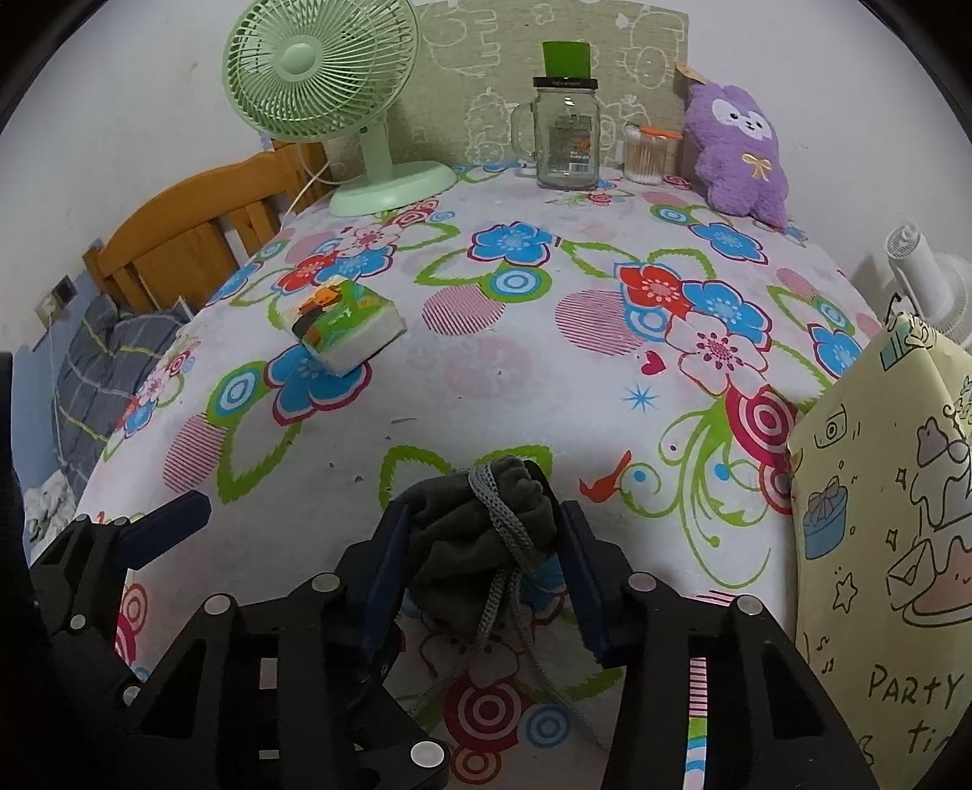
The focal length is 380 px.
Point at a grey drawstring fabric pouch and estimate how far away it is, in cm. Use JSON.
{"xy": [457, 552], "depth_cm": 10.5}
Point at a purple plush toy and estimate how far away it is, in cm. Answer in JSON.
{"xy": [737, 163], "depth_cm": 28.4}
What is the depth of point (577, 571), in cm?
8.8
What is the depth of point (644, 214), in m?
0.317
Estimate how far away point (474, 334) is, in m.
0.216
